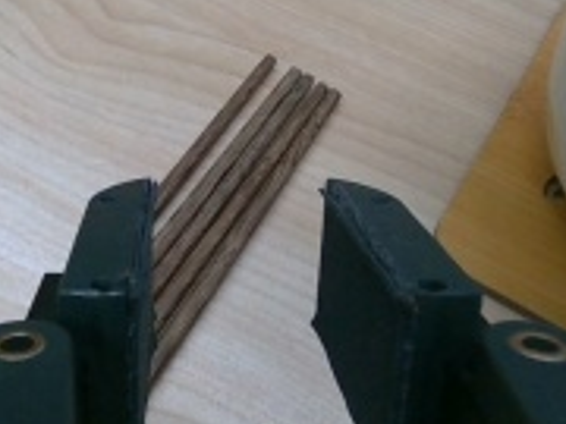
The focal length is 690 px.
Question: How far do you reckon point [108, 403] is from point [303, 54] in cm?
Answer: 18.9

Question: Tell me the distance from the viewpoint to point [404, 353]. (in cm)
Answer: 7.7

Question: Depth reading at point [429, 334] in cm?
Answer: 7.6

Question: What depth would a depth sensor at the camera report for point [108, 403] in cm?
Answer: 7.5

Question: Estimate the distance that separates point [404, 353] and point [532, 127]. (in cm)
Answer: 17.7

